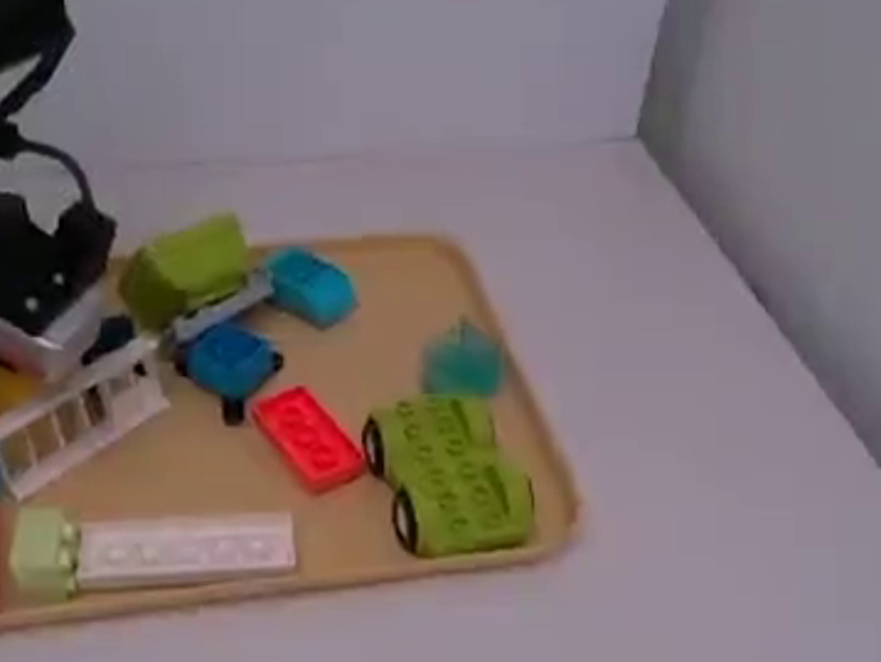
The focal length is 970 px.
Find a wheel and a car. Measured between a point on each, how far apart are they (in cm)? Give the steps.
Wheel: at (407, 525), depth ≈ 44.1 cm
Car: at (461, 500), depth ≈ 44.5 cm
Gap across the image ≈ 2.7 cm
Depth gap = 44.5 - 44.1 = 0.4 cm
Straight-line distance = √(gap across the image² + depth gap²) = √(2.7² + 0.4²) = 2.7 cm
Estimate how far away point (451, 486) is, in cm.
45.0
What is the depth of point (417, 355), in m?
0.549
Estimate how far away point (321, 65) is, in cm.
67.5
